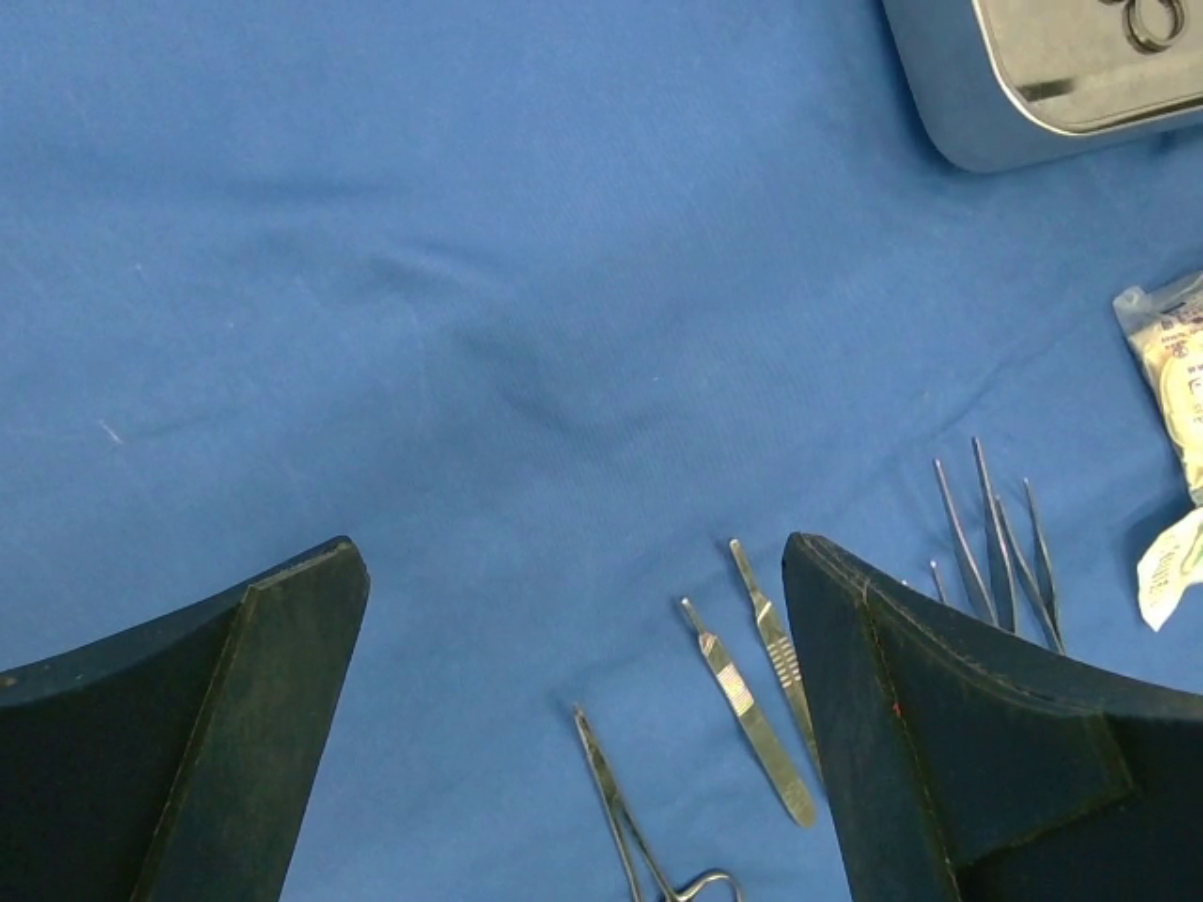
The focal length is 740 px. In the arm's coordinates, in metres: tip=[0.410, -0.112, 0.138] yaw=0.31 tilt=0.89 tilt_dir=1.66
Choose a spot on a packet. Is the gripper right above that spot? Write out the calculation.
Packet: pixel (1158, 320)
Going straight down, the gripper lands at: (501, 509)
Error right in the image: about 0.280 m
Error up in the image: about 0.075 m
Image right, in the arm's axes = (cos(yaw), sin(yaw)) = (cos(0.31), sin(0.31)) = (0.952, 0.305)
Image up, in the arm's axes = (-sin(yaw), cos(yaw)) = (-0.305, 0.952)
Move = error right * image right + error up * image up = 0.280 * (0.952, 0.305) + 0.075 * (-0.305, 0.952) = (0.244, 0.157) m
New position = tip + move = (0.410, -0.112) + (0.244, 0.157) = (0.654, 0.045) m
Length of the move = sqrt(0.244^2 + 0.157^2) = 0.290 m
Lined up (within 0.02 m)? 0.290 >= 0.02, so no
